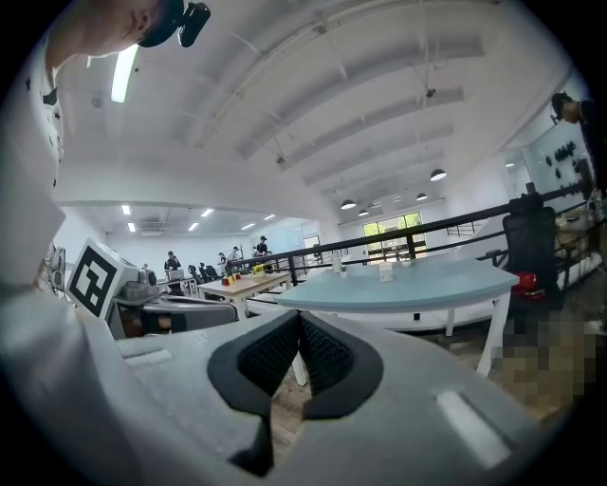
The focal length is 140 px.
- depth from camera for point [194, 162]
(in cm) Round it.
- Around 254 centimeters
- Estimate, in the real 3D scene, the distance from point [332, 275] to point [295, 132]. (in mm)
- Around 3572 millimeters
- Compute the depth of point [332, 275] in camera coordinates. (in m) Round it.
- Around 1.17 meters
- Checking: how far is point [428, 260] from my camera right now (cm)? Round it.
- Around 86 centimeters
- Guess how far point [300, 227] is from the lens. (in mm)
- Around 6278 millimeters
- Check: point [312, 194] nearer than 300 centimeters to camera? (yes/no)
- No
